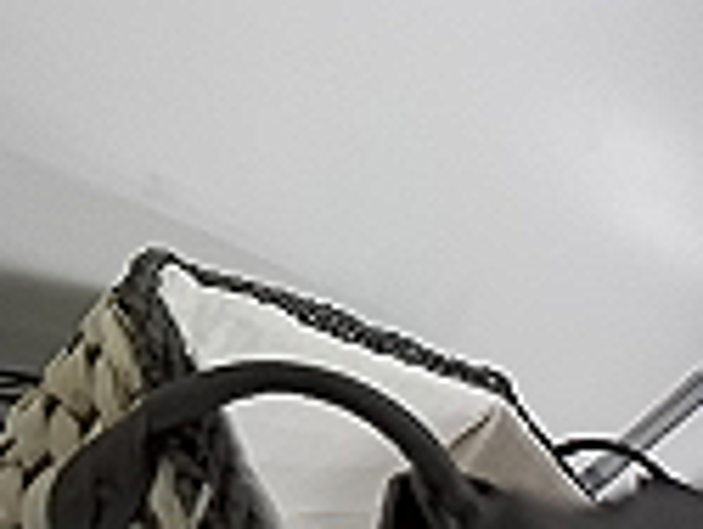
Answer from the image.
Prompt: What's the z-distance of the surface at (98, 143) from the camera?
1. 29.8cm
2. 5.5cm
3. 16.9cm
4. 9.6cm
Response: 1

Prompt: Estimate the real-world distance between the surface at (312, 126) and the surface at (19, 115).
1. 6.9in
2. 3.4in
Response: 1

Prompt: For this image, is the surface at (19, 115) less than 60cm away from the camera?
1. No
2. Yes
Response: 2

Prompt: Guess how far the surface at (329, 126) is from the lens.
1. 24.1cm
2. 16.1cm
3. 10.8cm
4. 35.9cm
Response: 4

